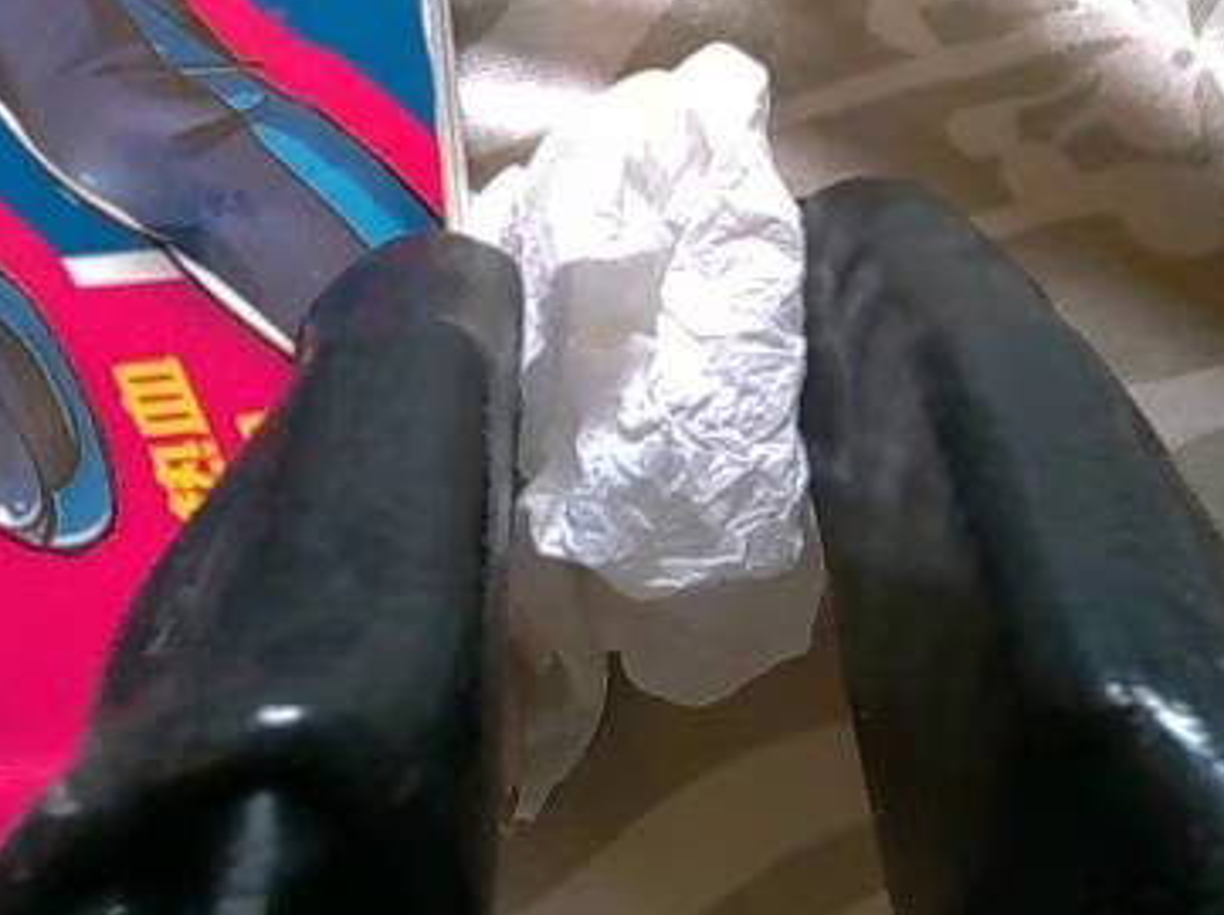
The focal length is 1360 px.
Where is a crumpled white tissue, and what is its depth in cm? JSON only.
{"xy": [652, 354], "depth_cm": 10.5}
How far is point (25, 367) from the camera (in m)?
0.108
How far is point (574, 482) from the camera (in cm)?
10.2
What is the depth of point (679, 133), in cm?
11.5
